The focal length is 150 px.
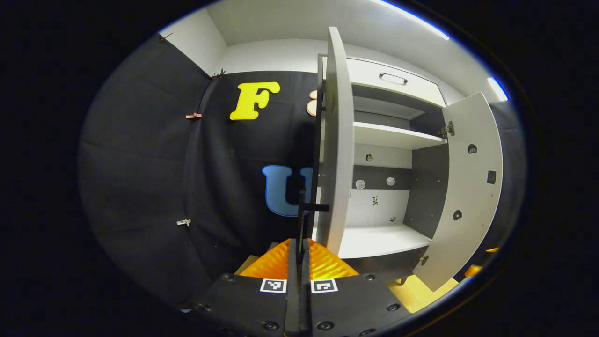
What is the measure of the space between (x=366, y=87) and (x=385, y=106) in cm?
19.8

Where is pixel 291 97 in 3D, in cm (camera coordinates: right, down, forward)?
(-4.3, -48.8, 79.2)

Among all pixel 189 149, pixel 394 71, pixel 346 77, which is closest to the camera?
pixel 346 77

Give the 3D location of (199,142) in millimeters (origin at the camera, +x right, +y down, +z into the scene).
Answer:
(-587, -182, 730)

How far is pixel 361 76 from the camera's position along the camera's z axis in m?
0.368

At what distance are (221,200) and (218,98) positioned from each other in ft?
2.382

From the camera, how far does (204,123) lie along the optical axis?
73.9cm

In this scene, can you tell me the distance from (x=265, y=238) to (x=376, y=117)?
0.975 meters

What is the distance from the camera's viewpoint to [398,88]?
0.354 m

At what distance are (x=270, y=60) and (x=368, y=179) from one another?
1134 millimetres

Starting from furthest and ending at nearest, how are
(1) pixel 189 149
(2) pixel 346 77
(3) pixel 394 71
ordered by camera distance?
(1) pixel 189 149 → (3) pixel 394 71 → (2) pixel 346 77

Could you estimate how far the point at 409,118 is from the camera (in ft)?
1.861

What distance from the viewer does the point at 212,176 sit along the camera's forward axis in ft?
2.473

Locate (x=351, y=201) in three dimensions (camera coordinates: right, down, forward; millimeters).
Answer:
(250, 169, 665)

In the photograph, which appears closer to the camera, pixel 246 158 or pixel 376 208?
pixel 376 208

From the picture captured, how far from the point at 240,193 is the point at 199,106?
0.684 m

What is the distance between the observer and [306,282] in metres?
0.064

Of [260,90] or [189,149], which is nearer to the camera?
[189,149]

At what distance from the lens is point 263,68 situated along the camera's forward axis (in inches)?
31.84

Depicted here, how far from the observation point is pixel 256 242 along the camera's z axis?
79.0 cm

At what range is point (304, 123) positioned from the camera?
2.564 ft

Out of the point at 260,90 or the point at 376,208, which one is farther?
the point at 260,90

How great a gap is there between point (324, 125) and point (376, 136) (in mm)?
218
